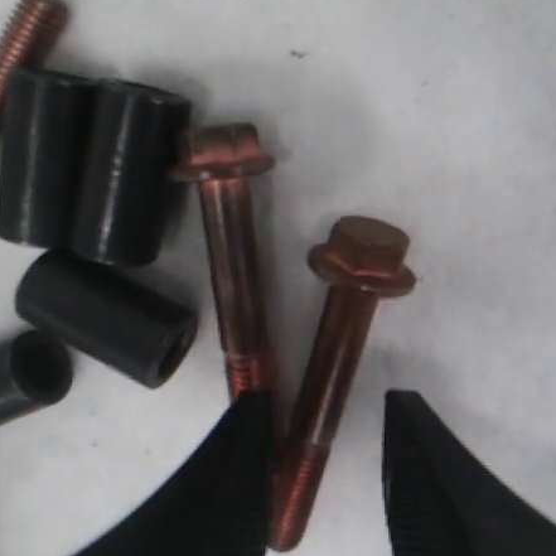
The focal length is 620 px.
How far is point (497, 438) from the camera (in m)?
0.127
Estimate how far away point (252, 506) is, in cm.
9.5
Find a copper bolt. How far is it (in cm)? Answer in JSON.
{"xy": [221, 156], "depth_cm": 11.5}
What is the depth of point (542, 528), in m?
0.073
